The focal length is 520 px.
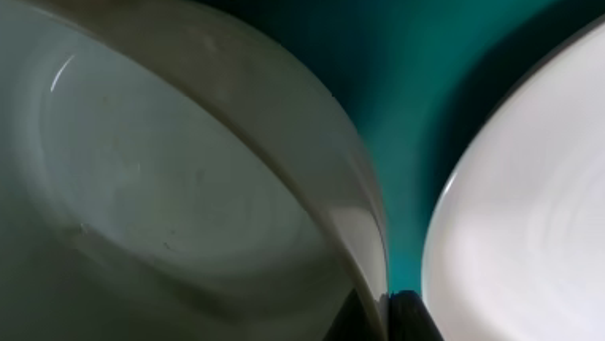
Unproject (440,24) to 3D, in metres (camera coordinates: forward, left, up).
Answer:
(0.130, -0.036, 0.038)

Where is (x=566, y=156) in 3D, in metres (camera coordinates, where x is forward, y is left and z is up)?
(0.142, -0.077, 0.004)

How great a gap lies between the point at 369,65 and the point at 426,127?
0.025m

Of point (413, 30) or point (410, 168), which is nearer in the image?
point (413, 30)

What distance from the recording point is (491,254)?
166 millimetres

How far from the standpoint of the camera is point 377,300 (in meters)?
0.080

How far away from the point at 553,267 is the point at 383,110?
82mm

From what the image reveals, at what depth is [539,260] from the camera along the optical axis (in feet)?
0.545

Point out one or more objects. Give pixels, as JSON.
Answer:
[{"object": "white bowl", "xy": [113, 192]}]

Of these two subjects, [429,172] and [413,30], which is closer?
[413,30]

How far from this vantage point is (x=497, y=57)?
13.2 cm

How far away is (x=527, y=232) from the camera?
0.523 feet

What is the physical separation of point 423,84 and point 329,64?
0.088ft

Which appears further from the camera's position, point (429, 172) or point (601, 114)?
point (429, 172)

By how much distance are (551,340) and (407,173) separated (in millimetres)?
93

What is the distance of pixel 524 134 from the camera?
0.136 meters

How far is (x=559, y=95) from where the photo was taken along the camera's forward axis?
0.128 meters

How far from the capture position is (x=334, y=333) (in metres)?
0.076
